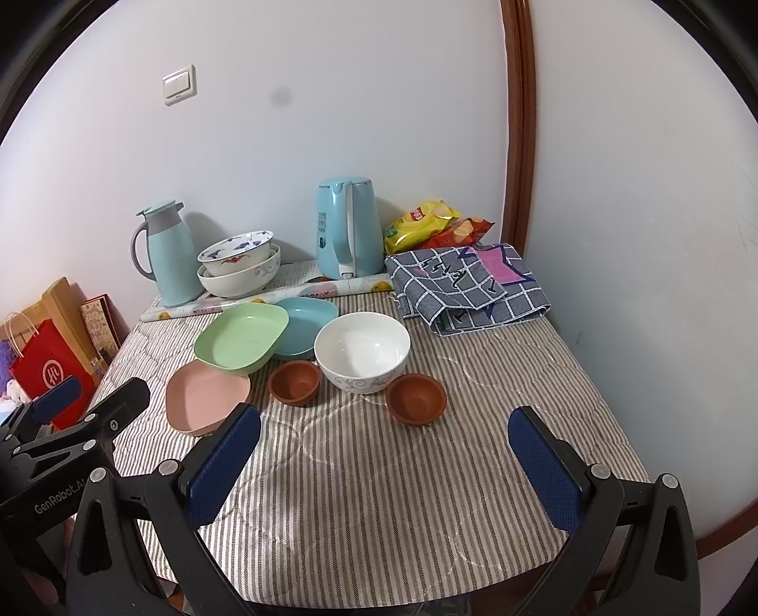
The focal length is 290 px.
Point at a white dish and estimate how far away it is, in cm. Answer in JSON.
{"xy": [246, 253], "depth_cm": 50.8}
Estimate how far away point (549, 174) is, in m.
0.53
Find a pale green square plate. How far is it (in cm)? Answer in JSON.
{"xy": [240, 339], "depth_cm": 41.9}
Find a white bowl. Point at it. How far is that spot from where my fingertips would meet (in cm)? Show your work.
Where the fingertips would meet: pixel (387, 403), depth ≈ 12.9 cm
White bowl: pixel (361, 349), depth ≈ 41.1 cm
Ahead = object depth - fingertip depth = 41.1 - 12.9 = 28.2 cm
Right of the fingertips ≈ -3.4 cm
Down from the fingertips ≈ 0.2 cm
Total distance = √(ahead² + right² + down²) = √(28.2² + (-3.4)² + 0.2²) = 28.4 cm
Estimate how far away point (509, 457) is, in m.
0.29
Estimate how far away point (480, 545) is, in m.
0.21
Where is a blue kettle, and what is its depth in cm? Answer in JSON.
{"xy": [348, 231], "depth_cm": 51.2}
